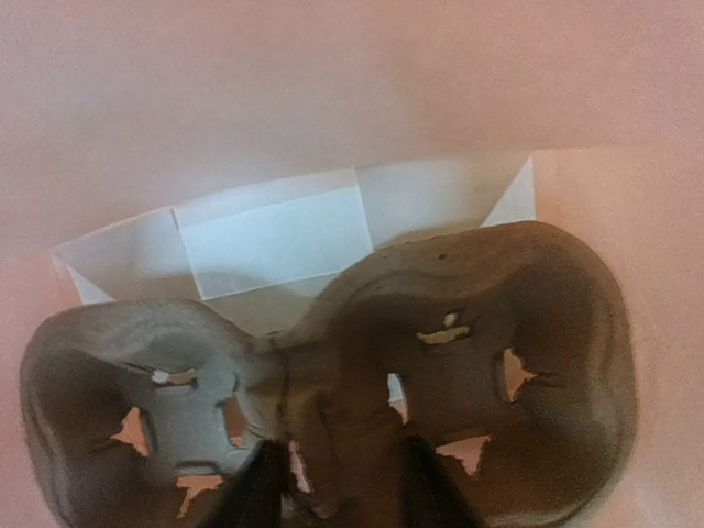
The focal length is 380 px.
For this image, determine the depth of the pulp carrier located at [439, 363].
Answer: Roughly 10.8cm.
Taking pixel [239, 492] as the closer one, how much farther is pixel [166, 417]?
Answer: Roughly 4.7cm.
Camera distance of pixel [470, 377]?
Answer: Roughly 10.8cm.
Depth ordering question: pixel [439, 514] in front of pixel [648, 462] relative to the camera? (Y/N)
Answer: Y.
what depth is pixel [439, 486] at
Answer: Roughly 6.8cm.
dist pixel [648, 462] to the pulp carrier located at [439, 363]?
Answer: Roughly 11.1cm.
Work out how far pixel [464, 513] is from the camera's viewpoint.
Answer: Roughly 5.9cm.
